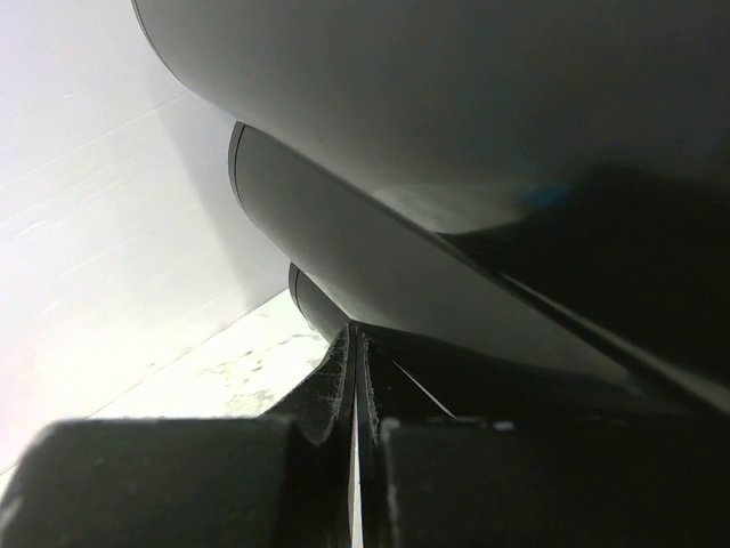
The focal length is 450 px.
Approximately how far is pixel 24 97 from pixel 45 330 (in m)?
0.102

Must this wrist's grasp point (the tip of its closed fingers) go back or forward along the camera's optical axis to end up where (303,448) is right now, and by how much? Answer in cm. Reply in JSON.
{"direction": "back", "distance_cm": 10.9}

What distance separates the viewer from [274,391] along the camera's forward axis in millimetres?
218

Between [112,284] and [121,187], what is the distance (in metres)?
0.048

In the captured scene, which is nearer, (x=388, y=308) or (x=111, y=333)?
(x=388, y=308)

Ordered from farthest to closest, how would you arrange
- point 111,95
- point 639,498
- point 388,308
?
point 111,95 → point 388,308 → point 639,498

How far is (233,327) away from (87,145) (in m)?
0.120

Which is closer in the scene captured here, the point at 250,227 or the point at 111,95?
the point at 111,95

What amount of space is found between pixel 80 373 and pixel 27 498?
227 mm

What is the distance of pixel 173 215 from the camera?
207 mm

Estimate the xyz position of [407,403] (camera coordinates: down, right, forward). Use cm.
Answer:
(2.4, 0.8, 8.4)

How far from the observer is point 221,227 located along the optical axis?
0.735 ft

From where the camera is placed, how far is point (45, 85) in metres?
0.158

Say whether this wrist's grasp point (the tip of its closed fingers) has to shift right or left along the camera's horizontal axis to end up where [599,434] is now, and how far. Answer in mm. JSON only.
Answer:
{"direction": "right", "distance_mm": 20}

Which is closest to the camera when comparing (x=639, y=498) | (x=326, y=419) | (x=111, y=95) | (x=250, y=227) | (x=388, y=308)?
(x=639, y=498)

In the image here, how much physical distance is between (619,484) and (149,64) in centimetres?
19.8

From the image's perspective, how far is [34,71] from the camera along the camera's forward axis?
0.505ft

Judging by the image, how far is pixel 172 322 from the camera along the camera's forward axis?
236 mm

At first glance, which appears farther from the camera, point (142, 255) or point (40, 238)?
point (142, 255)

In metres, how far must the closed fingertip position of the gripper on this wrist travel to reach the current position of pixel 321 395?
0.060

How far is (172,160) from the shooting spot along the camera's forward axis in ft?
0.637

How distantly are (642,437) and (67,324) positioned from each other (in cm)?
23.3

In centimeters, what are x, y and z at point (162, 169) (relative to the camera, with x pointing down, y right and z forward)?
(-4.6, -8.8, 19.4)

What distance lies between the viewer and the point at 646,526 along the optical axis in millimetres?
29

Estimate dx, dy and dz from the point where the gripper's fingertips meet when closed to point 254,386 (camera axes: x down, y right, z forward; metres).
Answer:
(0.035, -0.052, 0.074)

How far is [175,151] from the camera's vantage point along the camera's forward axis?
19.3 cm

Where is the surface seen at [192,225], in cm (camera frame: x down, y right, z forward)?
(-2.4, -8.2, 21.4)
